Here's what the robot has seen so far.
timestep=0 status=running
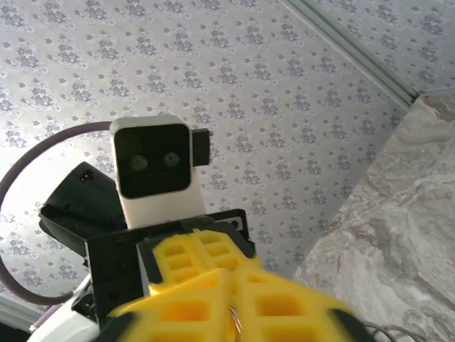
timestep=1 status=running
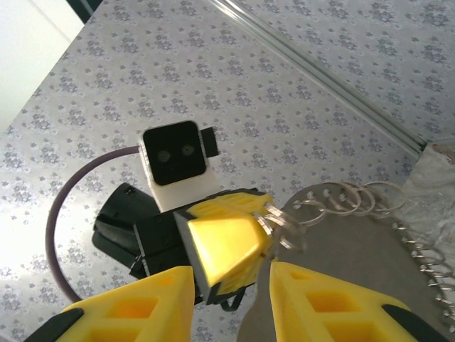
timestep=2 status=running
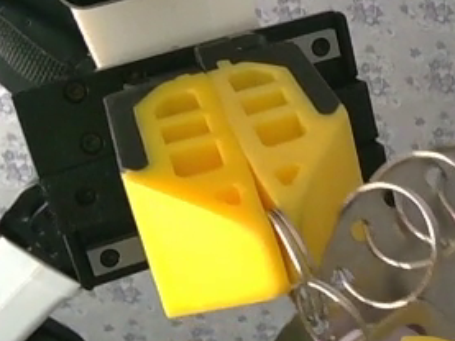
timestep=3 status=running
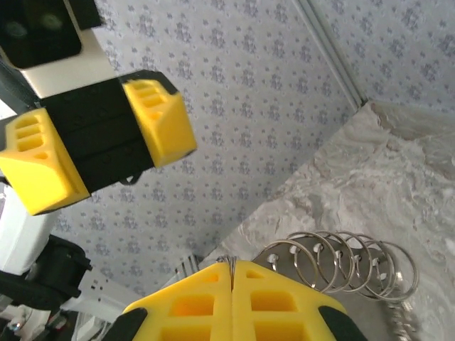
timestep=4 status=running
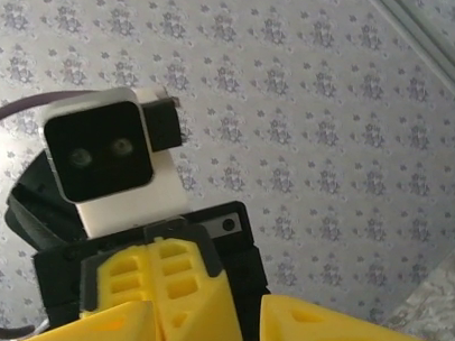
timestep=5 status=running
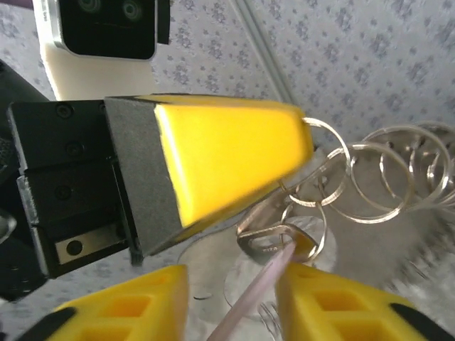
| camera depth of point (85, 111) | 11cm. |
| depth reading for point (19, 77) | 17cm. |
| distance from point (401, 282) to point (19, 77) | 59cm. |
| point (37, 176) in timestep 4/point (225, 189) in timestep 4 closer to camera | Point (37, 176) in timestep 4. |
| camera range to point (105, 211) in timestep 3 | 76cm. |
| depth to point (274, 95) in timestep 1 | 77cm. |
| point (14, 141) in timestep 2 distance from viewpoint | 78cm. |
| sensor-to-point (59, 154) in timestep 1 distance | 69cm. |
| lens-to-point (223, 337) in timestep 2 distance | 87cm. |
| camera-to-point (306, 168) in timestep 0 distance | 76cm. |
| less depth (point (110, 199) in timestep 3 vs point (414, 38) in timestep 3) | Point (414, 38) in timestep 3. |
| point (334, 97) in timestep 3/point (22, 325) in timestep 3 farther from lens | Point (22, 325) in timestep 3. |
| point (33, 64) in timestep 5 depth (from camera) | 54cm. |
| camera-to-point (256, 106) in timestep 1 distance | 76cm. |
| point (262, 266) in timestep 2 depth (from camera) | 12cm. |
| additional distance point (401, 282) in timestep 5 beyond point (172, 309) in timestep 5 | 40cm. |
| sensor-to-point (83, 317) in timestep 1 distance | 6cm. |
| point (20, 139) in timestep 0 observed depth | 65cm. |
